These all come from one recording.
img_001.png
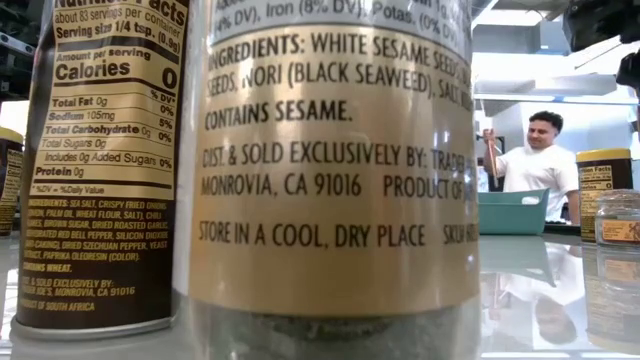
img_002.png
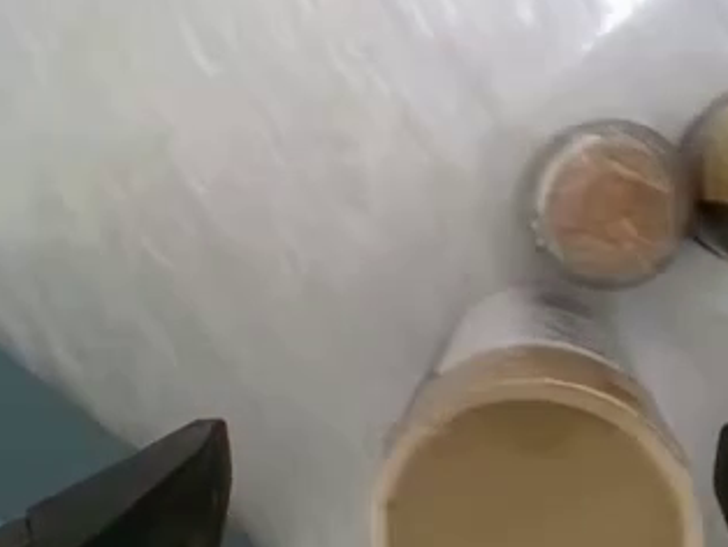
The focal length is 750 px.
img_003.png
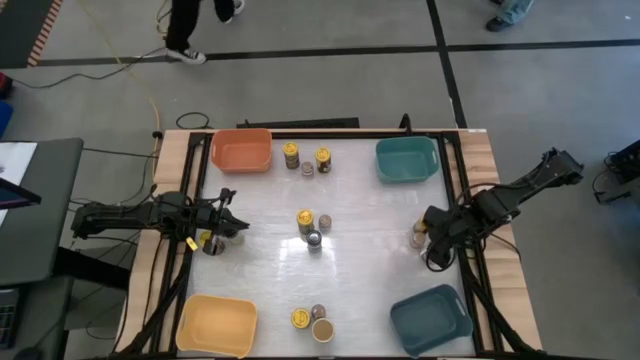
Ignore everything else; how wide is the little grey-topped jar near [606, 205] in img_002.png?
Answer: Approx. 37 mm
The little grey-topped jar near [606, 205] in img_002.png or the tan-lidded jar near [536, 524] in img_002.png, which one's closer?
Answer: The tan-lidded jar
